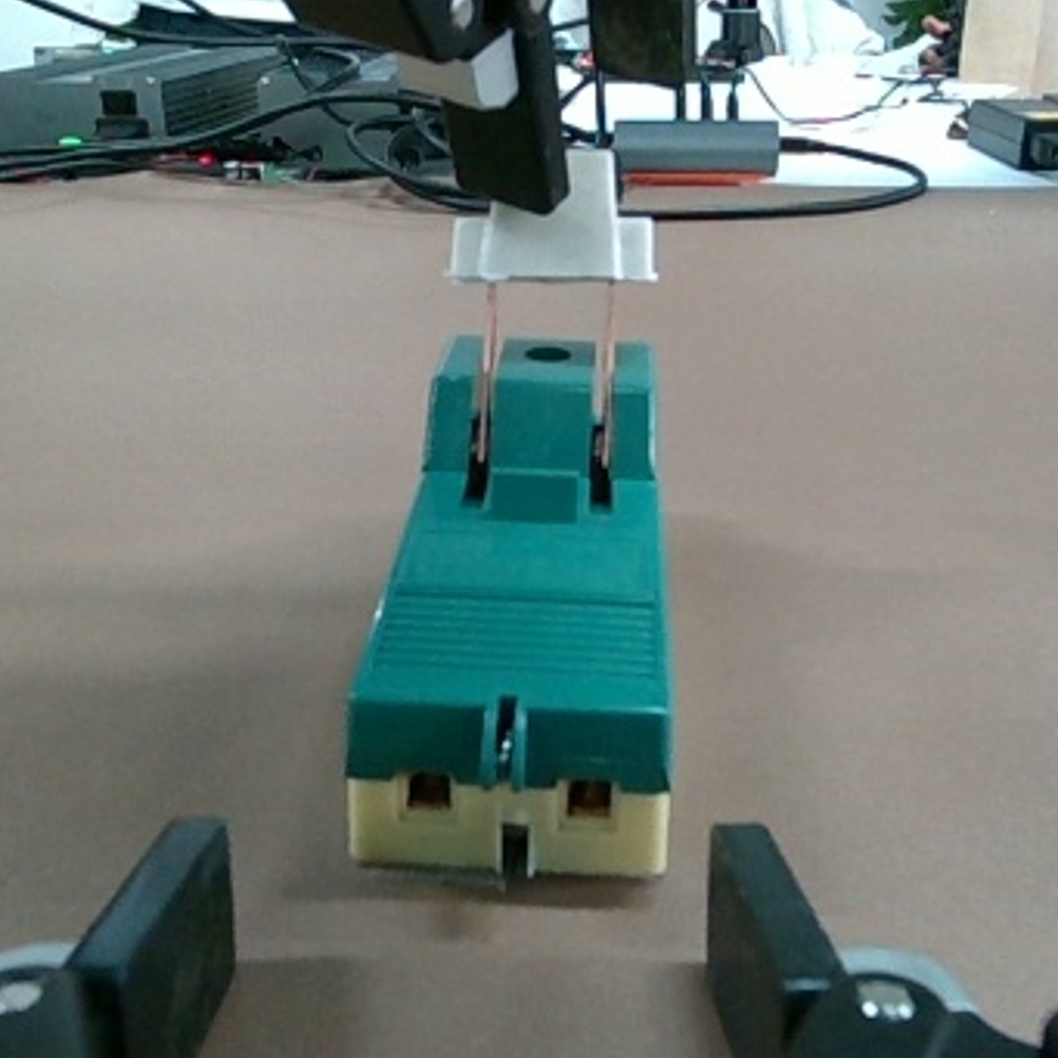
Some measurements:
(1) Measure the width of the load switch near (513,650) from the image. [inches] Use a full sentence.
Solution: Width-wise, the load switch near (513,650) comes in at 1.7 inches.
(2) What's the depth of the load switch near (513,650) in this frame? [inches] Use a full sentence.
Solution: Relative to the camera, the load switch near (513,650) sits at a depth of 6.6 inches.
